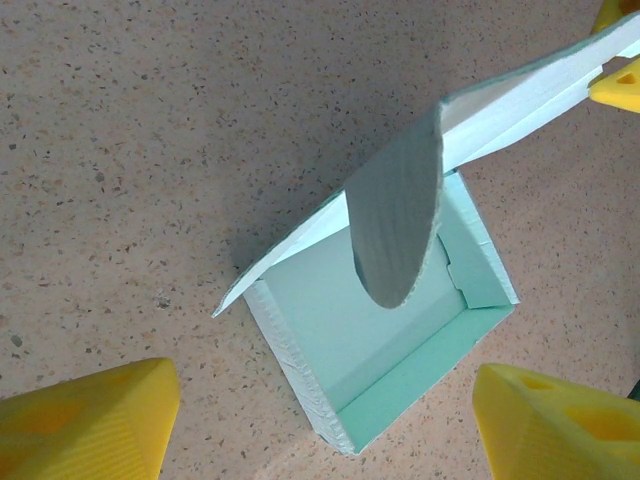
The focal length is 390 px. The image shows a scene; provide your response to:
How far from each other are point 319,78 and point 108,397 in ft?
0.795

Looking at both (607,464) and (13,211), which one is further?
(13,211)

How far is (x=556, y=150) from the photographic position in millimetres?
367

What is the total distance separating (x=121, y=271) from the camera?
0.198 metres

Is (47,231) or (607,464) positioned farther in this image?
(47,231)

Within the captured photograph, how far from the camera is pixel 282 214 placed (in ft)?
0.787

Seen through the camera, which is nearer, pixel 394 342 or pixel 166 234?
pixel 166 234

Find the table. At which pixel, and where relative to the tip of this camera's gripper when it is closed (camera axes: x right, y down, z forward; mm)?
(151, 151), offset (-94, -82, 119)

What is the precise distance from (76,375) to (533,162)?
0.377m

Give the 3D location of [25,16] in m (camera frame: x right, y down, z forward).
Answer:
(-0.149, -0.113, 0.195)

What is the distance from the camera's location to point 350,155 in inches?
10.52

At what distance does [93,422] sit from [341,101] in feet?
0.814

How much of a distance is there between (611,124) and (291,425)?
44.7cm

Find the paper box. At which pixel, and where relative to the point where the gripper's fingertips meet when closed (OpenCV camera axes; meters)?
(371,330), offset (0.032, 0.025, 0.160)

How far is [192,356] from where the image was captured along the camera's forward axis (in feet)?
0.679

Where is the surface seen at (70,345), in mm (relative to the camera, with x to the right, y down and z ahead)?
(-119, 51, 184)

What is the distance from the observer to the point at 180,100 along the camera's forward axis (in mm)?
223

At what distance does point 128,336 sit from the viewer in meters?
0.195

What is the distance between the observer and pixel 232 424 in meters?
0.210
